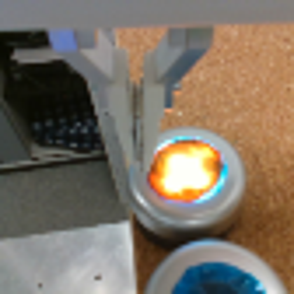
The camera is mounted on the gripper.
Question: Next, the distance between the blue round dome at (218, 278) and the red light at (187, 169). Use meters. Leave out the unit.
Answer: 0.061

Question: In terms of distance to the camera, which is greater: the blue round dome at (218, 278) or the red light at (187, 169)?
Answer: red light

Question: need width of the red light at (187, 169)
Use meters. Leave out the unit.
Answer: 0.037

